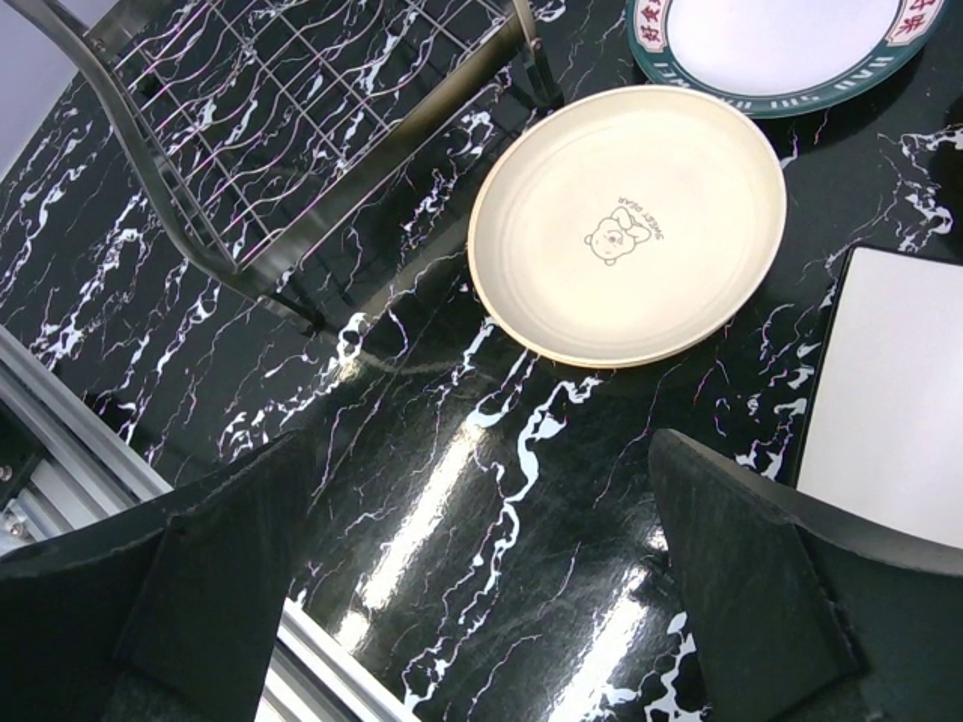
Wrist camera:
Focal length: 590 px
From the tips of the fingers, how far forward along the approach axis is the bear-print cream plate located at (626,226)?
approximately 9.6 inches
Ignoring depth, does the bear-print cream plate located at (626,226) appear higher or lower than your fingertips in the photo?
higher
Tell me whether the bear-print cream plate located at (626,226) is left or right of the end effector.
right
